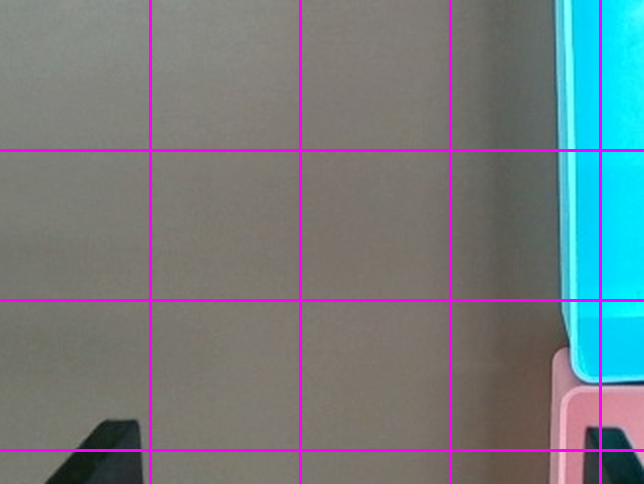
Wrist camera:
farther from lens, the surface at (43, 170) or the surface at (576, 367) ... surface at (43, 170)
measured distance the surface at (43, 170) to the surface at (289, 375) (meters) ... 0.249
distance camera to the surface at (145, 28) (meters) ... 0.578
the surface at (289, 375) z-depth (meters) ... 0.617
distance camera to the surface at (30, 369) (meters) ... 0.649
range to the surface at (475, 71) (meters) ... 0.546
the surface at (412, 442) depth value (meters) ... 0.612
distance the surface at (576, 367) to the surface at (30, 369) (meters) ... 0.430
